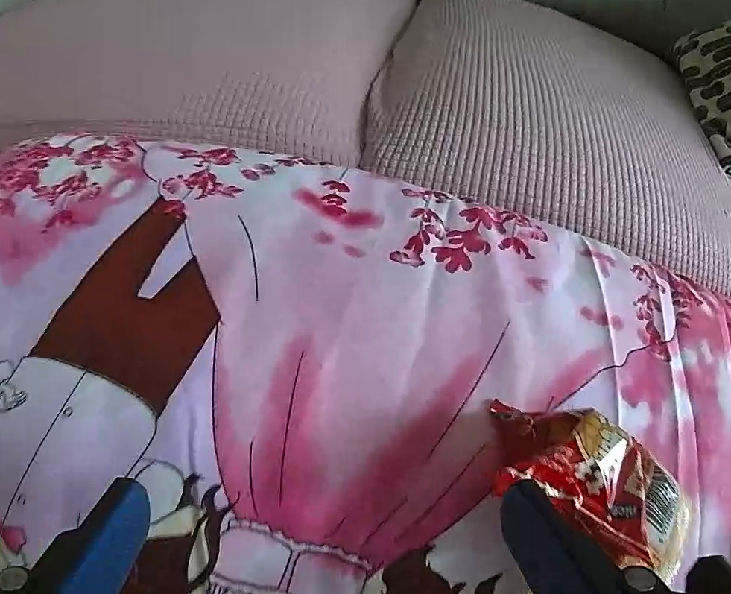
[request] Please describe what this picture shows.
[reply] The picture shows a shiny red packet lying on a pink and white fabric printed with blossoms and an illustrated figure, with ribbed pinkish cushions behind it and two gripper fingers at the lower edge.
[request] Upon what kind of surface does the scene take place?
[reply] The scene takes place on a printed pink and white fabric spread in front of ribbed, pinkish cushions.
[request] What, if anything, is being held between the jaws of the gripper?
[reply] Nothing is held between them.
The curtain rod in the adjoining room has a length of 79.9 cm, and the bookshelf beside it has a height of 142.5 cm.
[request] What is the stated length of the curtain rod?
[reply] 79.9 cm
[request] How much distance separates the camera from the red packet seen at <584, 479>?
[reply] around 140 mm
